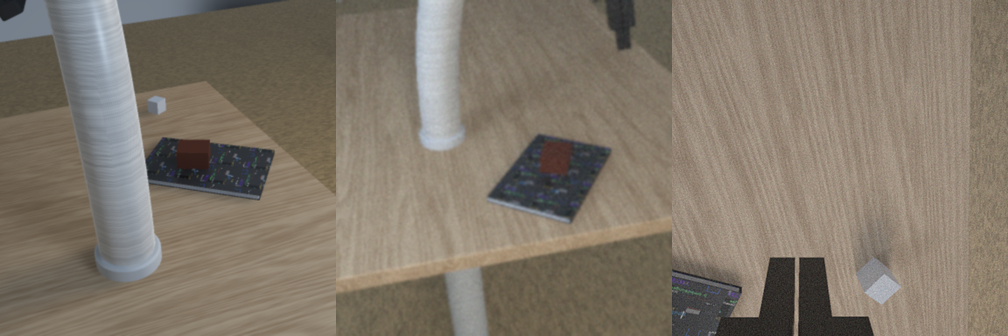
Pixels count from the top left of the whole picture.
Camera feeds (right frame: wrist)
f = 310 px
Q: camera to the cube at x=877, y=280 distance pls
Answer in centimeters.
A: Around 31.8 centimeters.
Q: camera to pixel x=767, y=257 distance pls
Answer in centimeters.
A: Around 30.6 centimeters.
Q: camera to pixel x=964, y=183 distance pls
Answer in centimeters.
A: Around 34.0 centimeters.
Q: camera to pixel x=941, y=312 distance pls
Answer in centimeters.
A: Around 40.3 centimeters.
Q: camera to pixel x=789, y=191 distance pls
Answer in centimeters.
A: Around 28.8 centimeters.
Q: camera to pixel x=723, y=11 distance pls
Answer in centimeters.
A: Around 22.1 centimeters.
